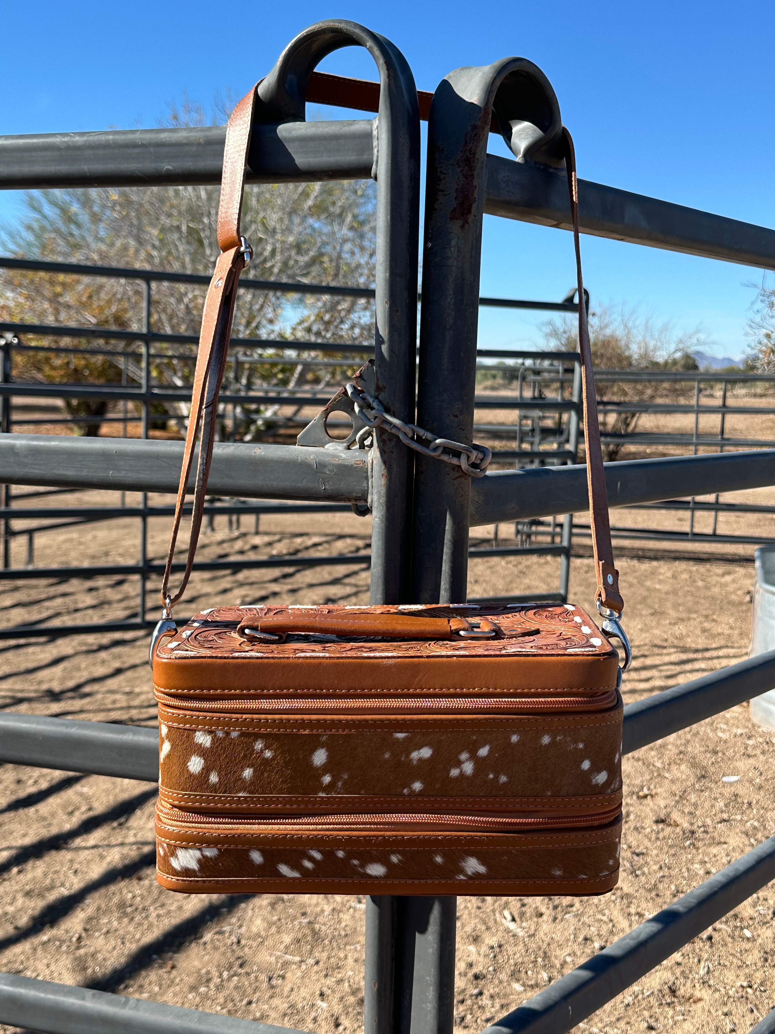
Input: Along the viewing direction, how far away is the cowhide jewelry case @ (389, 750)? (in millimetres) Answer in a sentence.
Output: From the viewpoint of this photo, the cowhide jewelry case @ (389, 750) is 742 millimetres away.
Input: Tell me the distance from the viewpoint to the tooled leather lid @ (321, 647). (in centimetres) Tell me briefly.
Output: The tooled leather lid @ (321, 647) sits 74.7 centimetres from the camera.
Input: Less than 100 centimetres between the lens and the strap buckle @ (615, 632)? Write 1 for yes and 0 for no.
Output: 1
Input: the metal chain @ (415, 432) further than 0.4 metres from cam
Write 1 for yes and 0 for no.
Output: 1
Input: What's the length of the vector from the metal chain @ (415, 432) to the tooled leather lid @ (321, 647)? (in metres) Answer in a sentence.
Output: The segment joining the metal chain @ (415, 432) and the tooled leather lid @ (321, 647) has a length of 0.167 metres.
